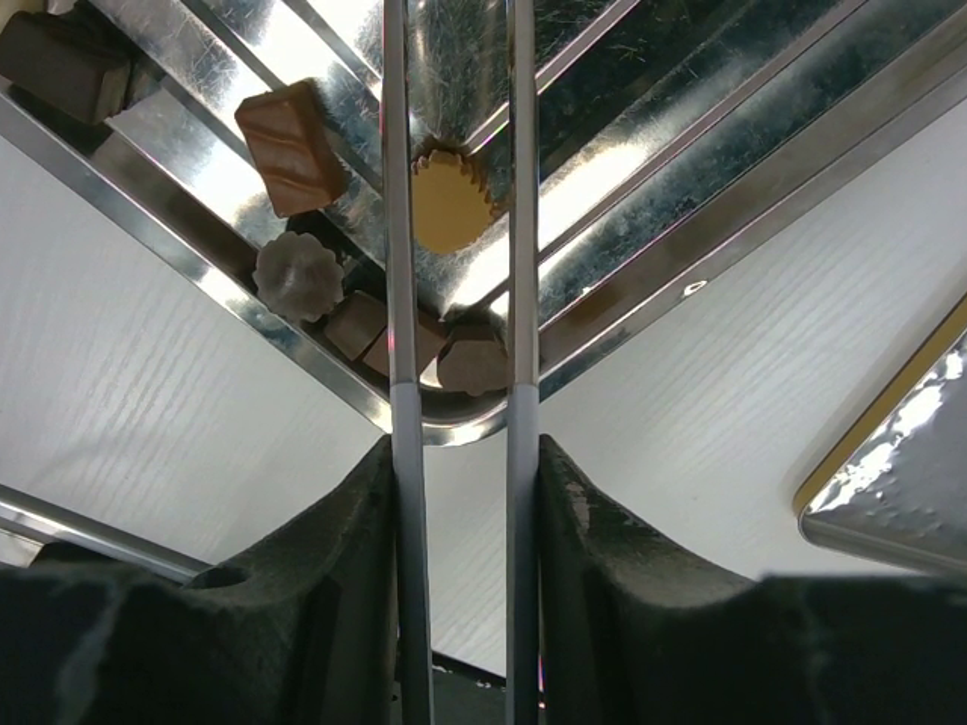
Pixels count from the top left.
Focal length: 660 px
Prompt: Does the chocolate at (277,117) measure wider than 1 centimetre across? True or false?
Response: True

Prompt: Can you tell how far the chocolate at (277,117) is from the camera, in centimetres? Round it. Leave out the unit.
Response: 18

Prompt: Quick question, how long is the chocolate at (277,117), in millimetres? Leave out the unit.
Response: 34

